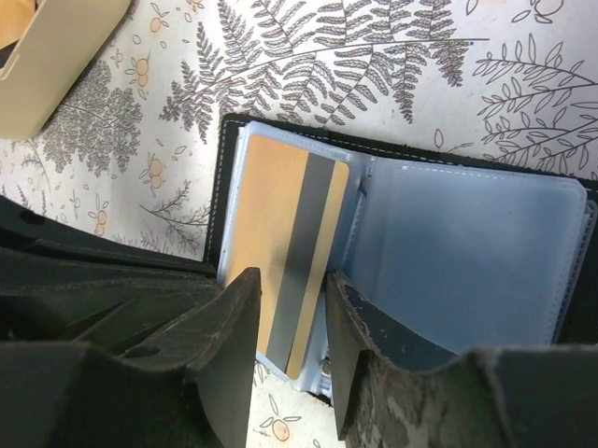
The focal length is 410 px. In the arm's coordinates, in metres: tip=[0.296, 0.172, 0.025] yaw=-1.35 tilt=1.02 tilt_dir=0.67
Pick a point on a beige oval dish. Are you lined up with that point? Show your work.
Beige oval dish: at (34, 65)
Where the gripper would land, going straight down: (292, 278)
Offset right in the picture ≈ -0.172 m
Offset up in the picture ≈ 0.114 m
Picture right, in the arm's axes = (cos(yaw), sin(yaw)) = (cos(-1.35), sin(-1.35)) = (0.219, -0.976)
Picture up, in the arm's axes = (-sin(yaw), cos(yaw)) = (0.976, 0.219)
Move = offset right * picture right + offset up * picture up = -0.172 * (0.219, -0.976) + 0.114 * (0.976, 0.219) = (0.074, 0.193) m
New position = tip + move = (0.296, 0.172) + (0.074, 0.193) = (0.370, 0.365) m
Distance to move = sqrt(0.074^2 + 0.193^2) = 0.207 m
Lined up (within 0.02 m)? 0.207 >= 0.02, so no
